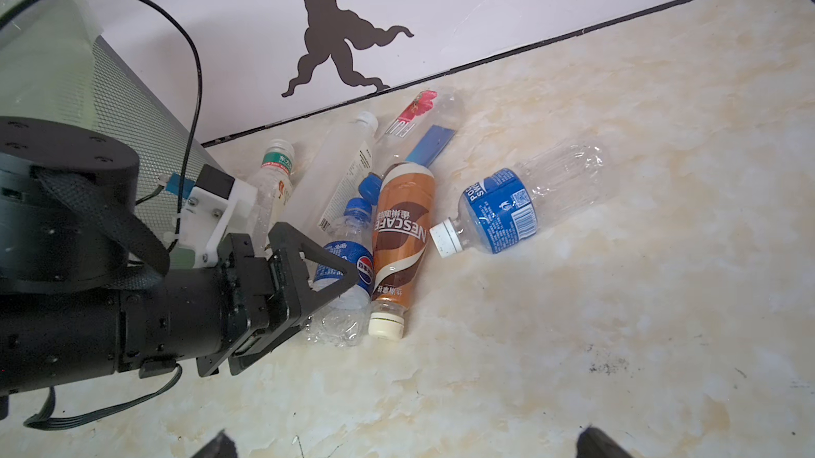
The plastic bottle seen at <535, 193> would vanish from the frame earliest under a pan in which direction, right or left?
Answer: Left.
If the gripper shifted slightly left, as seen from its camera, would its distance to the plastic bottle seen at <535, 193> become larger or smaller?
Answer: Larger.
